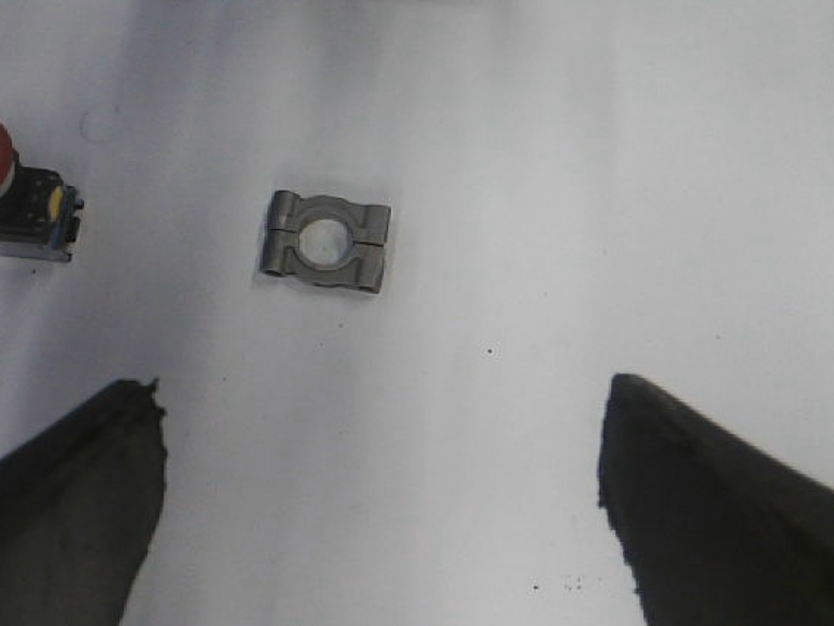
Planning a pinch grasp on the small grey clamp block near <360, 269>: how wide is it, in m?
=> around 0.052 m
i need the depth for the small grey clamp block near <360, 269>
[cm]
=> around 31.1 cm
